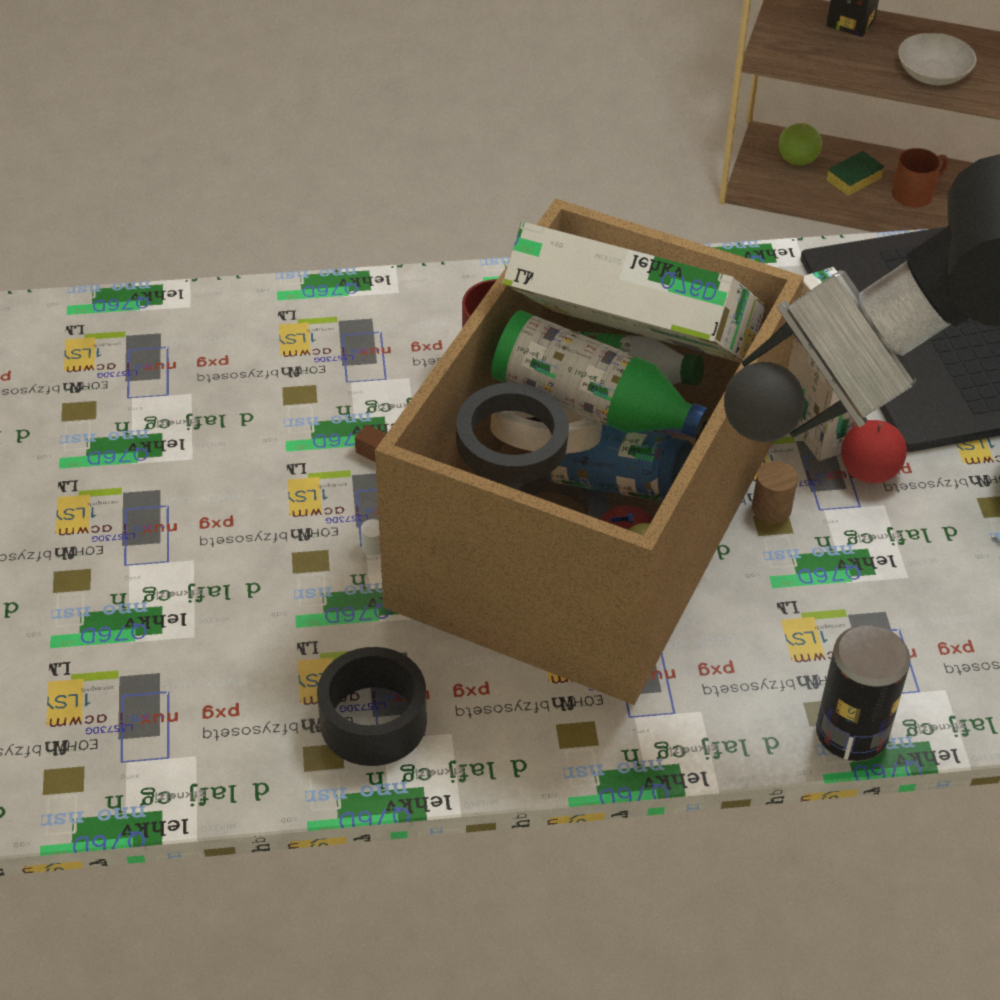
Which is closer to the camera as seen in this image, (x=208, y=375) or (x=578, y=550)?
(x=578, y=550)

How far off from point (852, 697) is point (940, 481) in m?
0.381

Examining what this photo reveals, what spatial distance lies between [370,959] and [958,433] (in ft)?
3.521

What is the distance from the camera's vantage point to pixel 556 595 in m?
1.702

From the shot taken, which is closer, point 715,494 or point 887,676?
point 887,676

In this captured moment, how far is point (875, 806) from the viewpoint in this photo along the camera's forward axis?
8.820ft

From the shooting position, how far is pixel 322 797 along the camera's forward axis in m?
1.695

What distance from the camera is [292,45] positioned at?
3868 mm

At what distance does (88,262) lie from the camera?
11.240 ft

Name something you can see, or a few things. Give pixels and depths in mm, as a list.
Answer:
- ball [764,401]: 1566 mm

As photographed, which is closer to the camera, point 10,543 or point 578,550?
point 578,550

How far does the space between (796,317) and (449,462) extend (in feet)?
1.360

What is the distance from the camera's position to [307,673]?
5.856 ft

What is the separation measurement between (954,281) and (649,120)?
7.562 feet

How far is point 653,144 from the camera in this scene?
3670mm

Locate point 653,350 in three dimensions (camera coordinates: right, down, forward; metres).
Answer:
(0.149, -0.145, 1.873)

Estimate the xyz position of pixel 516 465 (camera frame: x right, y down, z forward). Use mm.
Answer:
(15, -31, 1720)

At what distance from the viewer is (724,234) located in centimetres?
349.8
